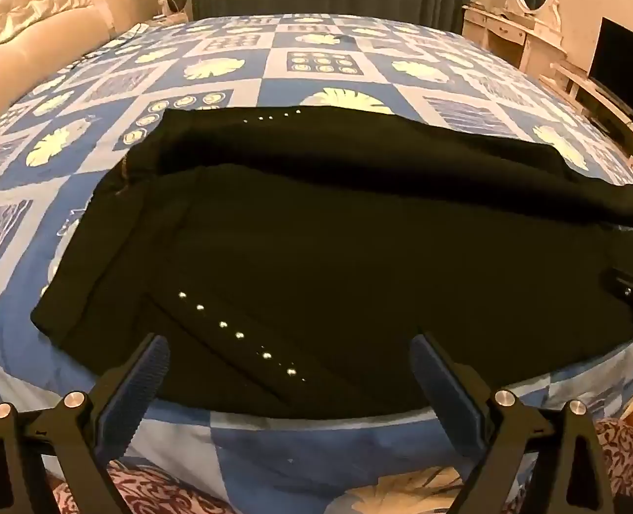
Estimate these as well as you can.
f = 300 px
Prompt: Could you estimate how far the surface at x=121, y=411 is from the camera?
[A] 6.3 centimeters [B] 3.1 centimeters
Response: A

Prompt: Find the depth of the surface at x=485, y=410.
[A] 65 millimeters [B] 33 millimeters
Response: A

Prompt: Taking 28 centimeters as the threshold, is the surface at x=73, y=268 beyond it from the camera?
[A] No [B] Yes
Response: A

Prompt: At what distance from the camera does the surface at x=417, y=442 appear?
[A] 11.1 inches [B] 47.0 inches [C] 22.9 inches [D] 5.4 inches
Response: D

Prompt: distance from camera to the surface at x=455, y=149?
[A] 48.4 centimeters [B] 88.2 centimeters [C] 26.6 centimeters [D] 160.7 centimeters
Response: C

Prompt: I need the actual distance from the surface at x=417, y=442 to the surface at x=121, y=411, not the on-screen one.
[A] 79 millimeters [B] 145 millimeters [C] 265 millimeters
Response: B

